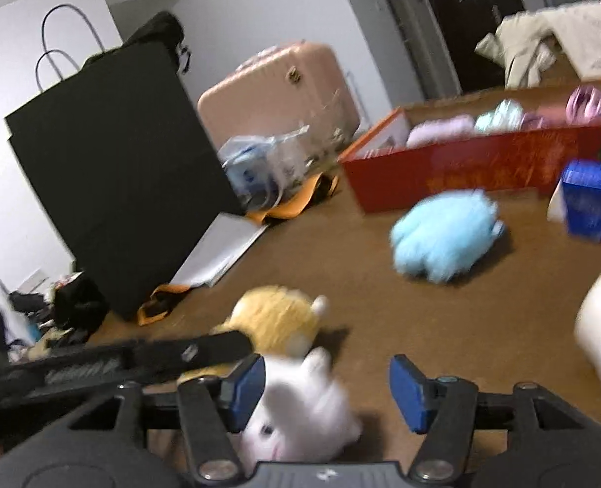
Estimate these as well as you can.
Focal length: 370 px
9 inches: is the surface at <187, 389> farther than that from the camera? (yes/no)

no

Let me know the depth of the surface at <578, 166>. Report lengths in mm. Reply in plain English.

The distance between the lens and the surface at <578, 166> is 200 millimetres.

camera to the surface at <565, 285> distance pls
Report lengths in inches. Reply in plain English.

The distance from the camera to the surface at <565, 285> is 7.5 inches.

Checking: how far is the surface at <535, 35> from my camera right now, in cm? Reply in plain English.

The surface at <535, 35> is at a depth of 84.0 centimetres.

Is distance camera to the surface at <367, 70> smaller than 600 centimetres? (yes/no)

yes

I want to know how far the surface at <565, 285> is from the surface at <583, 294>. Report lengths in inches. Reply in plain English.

A straight line from the surface at <565, 285> to the surface at <583, 294> would be 0.6 inches long.

